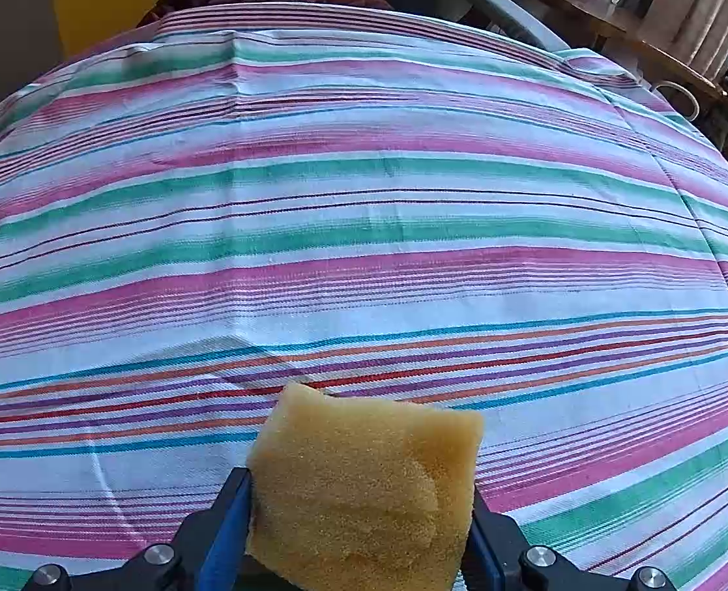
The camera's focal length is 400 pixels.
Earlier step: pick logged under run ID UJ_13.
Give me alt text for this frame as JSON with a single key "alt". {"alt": "A robot gripper holding a yellowish sponge over a striped tablecloth"}
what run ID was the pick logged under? The pick was logged under run ID UJ_13.
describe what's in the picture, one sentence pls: A black gripper holds a tan-yellow sponge-like block above a cloth with pink, green, blue and white stripes, with some wooden furniture partly visible in the background.
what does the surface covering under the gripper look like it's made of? Woven fabric, probably cotton
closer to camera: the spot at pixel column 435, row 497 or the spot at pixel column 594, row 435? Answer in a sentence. The spot at pixel column 435, row 497 sits closer.
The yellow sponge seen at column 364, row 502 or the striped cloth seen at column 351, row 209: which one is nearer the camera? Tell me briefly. The yellow sponge, by the look of it.
